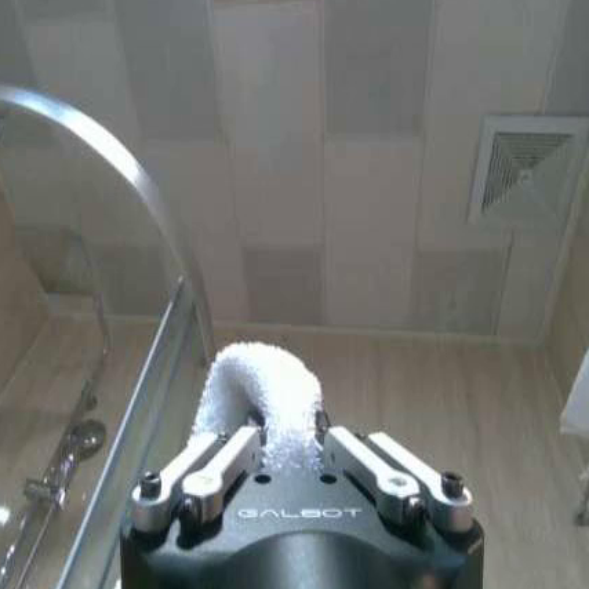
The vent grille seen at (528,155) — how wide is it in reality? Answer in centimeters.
The real width of the vent grille seen at (528,155) is roughly 28.0 cm.
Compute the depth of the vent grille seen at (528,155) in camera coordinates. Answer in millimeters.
The range from the camera to the vent grille seen at (528,155) is 1332 mm.
